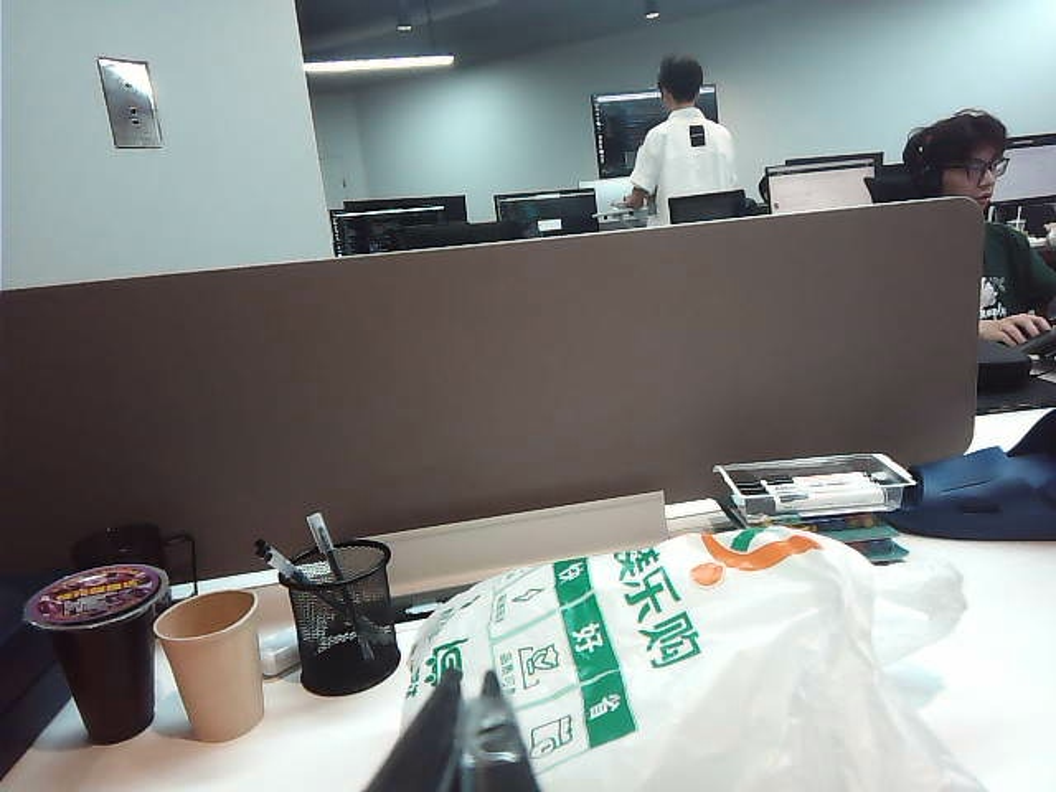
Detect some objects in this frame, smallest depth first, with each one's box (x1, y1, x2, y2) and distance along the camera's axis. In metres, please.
white plastic bag: [404, 528, 982, 792]; 0.331 m
dark sealed drink cup: [23, 564, 168, 744]; 0.533 m
brown paper cup: [153, 591, 264, 742]; 0.539 m
black mesh pen holder: [279, 540, 401, 696]; 0.619 m
pen: [307, 512, 375, 662]; 0.661 m
black mug: [71, 523, 198, 594]; 0.749 m
dark blue bag: [889, 411, 1056, 540]; 0.763 m
clear plastic box: [714, 454, 916, 523]; 0.770 m
black headphones: [912, 139, 942, 198]; 2.066 m
black office chair: [865, 163, 922, 203]; 2.150 m
computer monitor: [668, 190, 746, 224]; 2.971 m
computer monitor: [332, 195, 467, 254]; 4.077 m
computer monitor: [591, 84, 719, 178]; 4.140 m
computer monitor: [493, 190, 599, 238]; 4.355 m
computer monitor: [766, 158, 876, 214]; 4.535 m

